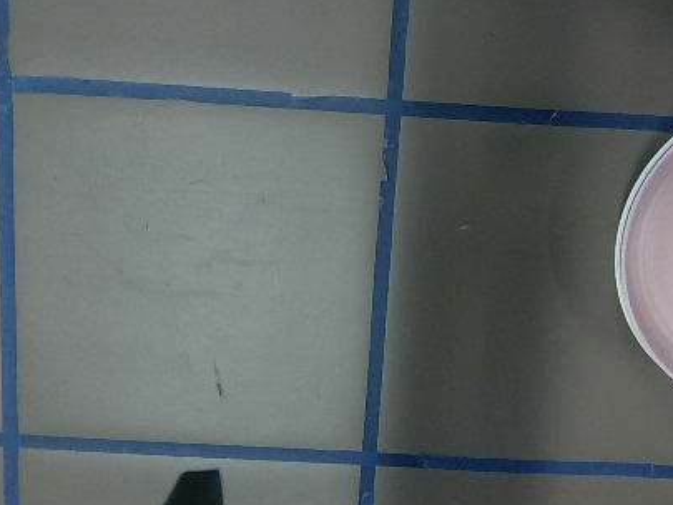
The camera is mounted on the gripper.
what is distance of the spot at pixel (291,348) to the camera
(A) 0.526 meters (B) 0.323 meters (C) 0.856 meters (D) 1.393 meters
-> A
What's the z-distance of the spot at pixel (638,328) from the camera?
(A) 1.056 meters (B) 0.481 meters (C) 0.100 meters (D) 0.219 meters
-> B
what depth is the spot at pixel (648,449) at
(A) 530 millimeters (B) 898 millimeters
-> A
